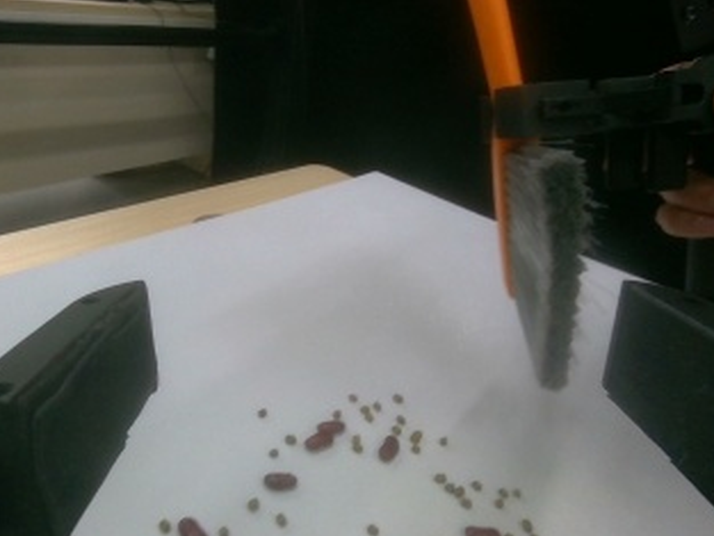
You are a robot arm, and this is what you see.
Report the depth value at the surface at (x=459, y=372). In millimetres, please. 341 millimeters
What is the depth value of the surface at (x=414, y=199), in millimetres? 610 millimeters
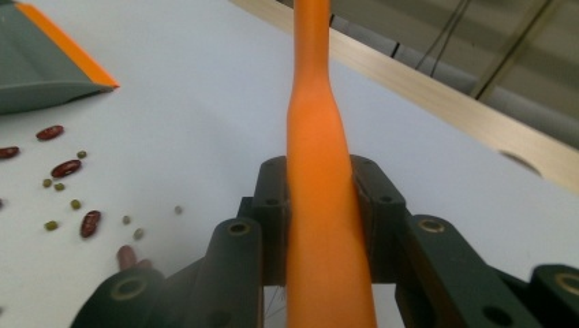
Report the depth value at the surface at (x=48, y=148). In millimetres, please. 192 millimeters
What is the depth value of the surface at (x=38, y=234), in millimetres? 154 millimeters
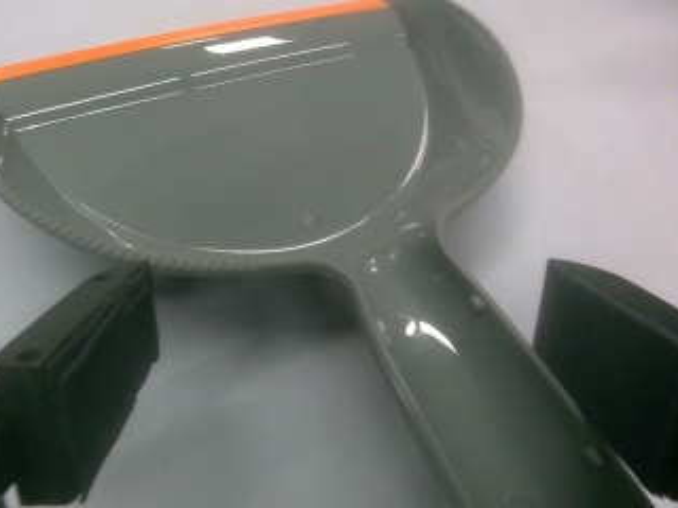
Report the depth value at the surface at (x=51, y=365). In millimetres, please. 56 millimeters
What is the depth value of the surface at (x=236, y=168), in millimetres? 160 millimeters
